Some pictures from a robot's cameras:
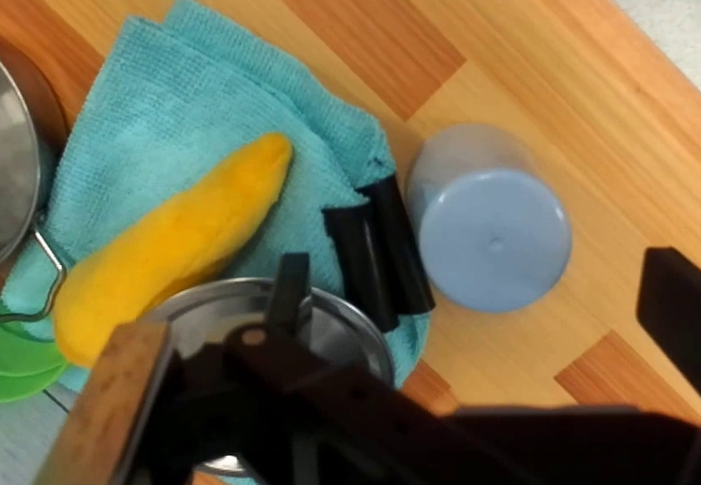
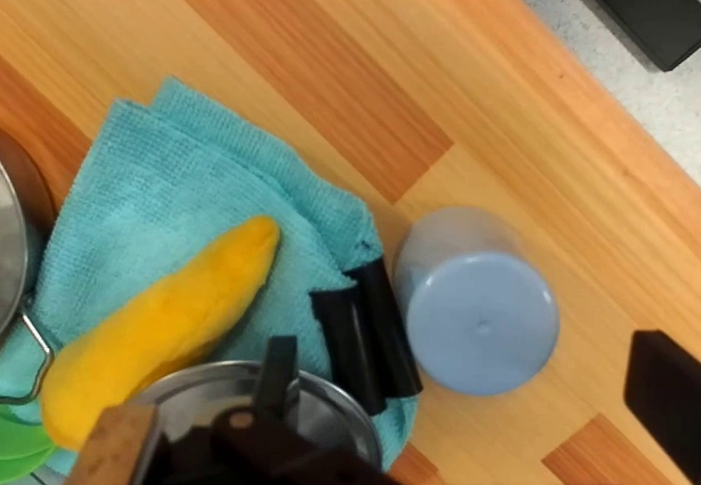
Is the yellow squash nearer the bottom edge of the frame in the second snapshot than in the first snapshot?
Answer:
yes
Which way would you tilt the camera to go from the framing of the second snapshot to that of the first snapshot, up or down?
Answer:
down
